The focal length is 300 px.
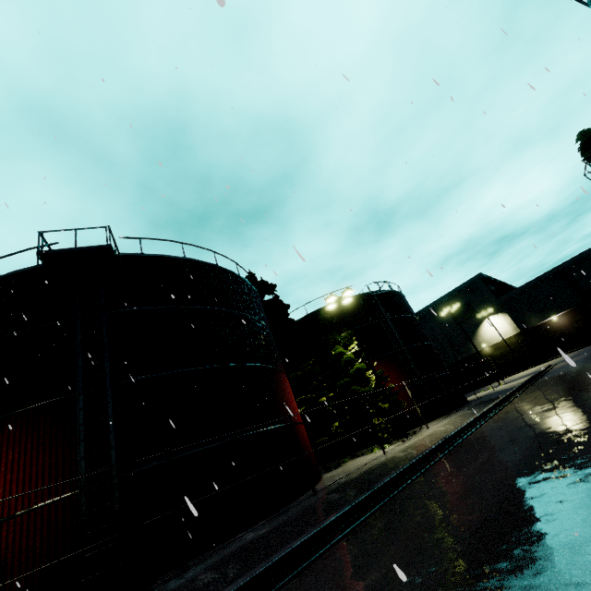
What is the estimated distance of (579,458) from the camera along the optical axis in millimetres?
5102

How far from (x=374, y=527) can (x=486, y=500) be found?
7.16 ft

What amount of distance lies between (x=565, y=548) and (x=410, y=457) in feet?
35.3

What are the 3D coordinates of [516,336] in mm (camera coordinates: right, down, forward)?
(33843, 6288, 45219)

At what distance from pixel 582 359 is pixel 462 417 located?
1503 centimetres

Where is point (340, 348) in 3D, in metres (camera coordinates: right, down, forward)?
(3.27, 3.88, 21.58)

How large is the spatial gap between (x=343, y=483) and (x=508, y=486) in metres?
7.73

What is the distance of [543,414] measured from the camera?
9.81 metres

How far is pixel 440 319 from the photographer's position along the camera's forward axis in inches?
2121

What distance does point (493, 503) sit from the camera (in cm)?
473

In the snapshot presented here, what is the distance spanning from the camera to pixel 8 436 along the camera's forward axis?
972 cm

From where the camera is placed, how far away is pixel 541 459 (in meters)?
5.80

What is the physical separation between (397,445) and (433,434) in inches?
77.5

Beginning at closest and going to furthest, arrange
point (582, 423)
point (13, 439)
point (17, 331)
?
point (582, 423) < point (13, 439) < point (17, 331)

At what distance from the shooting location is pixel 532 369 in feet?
137

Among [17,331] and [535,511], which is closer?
[535,511]

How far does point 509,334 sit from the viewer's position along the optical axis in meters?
46.3

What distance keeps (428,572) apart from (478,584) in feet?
2.47

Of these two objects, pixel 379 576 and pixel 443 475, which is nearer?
pixel 379 576

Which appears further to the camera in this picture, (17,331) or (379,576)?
(17,331)

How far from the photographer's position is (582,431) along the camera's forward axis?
6.44 metres

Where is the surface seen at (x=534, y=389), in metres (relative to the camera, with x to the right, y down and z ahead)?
(14.36, 5.64, 17.78)

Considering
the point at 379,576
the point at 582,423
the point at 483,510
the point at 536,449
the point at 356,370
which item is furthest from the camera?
the point at 356,370
